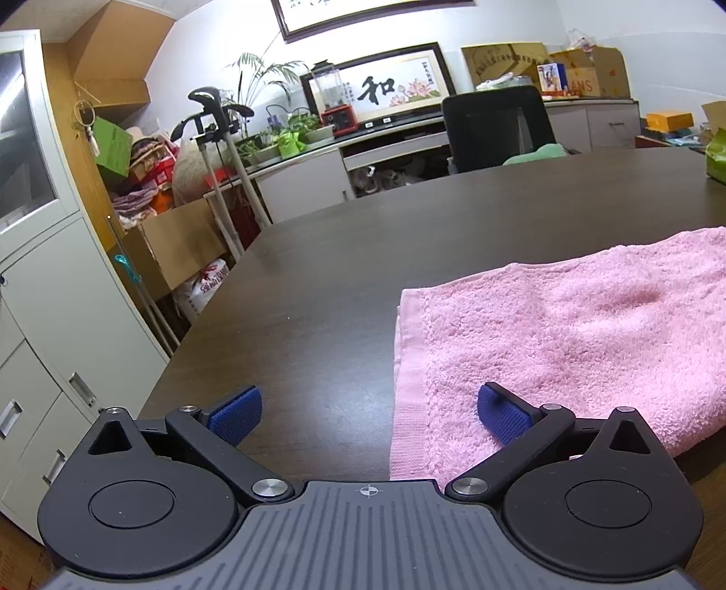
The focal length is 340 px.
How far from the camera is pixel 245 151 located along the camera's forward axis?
1.484 metres

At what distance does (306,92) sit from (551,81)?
4.684 ft

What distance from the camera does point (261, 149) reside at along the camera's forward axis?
1528 mm

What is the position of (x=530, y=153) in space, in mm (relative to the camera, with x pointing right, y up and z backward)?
(607, 587, -1100)

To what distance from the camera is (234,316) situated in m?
0.327

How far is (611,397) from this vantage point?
0.125 m

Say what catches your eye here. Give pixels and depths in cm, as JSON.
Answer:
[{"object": "desk", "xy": [345, 254], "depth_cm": 37.2}]

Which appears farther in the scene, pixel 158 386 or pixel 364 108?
pixel 364 108

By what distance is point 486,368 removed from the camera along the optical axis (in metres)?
0.170

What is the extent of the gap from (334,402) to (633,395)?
0.161 meters

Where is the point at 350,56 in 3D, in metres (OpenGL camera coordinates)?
(-0.127, 1.490, -1.612)

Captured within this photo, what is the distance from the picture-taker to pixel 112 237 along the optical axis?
1.280 m

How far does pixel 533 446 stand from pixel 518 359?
0.102m

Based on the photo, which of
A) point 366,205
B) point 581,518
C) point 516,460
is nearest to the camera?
point 581,518

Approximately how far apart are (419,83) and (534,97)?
0.855 m

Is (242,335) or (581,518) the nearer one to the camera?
(581,518)

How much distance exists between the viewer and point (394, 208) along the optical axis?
468 mm

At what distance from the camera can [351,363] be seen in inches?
8.49
